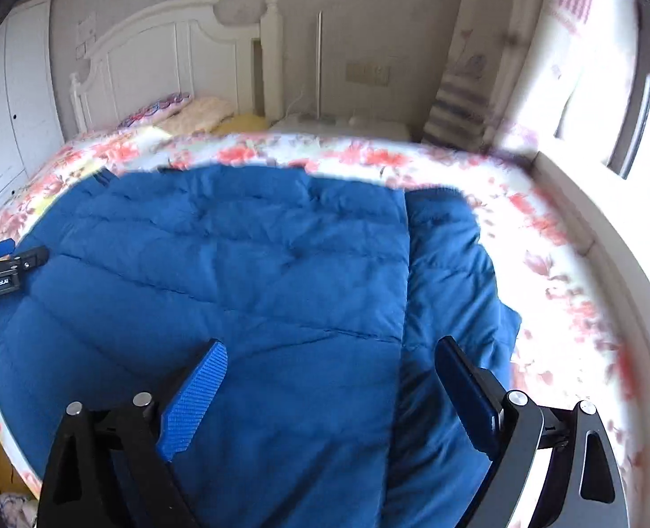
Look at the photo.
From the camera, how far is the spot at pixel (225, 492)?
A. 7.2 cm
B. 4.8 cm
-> A.
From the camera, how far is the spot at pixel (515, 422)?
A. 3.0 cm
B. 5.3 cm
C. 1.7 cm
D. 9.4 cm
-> B.
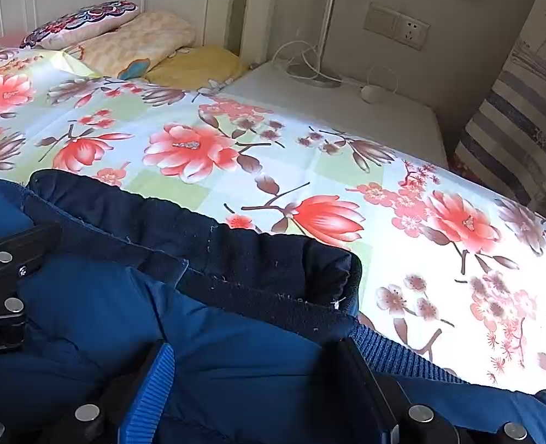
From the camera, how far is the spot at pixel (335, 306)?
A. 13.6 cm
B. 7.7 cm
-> A.
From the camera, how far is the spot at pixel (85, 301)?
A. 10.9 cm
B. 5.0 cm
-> A.
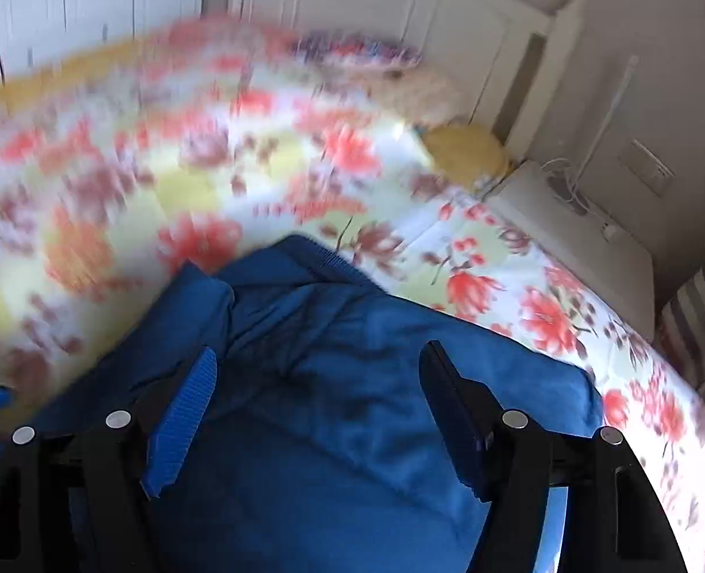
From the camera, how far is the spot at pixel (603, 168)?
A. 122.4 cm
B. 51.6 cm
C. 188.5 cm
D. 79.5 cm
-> D.
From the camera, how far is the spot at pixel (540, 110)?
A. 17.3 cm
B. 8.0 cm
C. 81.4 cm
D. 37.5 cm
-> C.
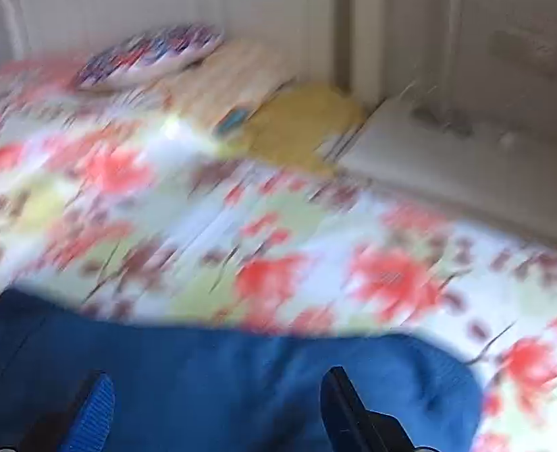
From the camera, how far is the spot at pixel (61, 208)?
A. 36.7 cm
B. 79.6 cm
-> A.
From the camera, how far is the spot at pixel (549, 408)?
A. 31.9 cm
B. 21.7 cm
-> B.
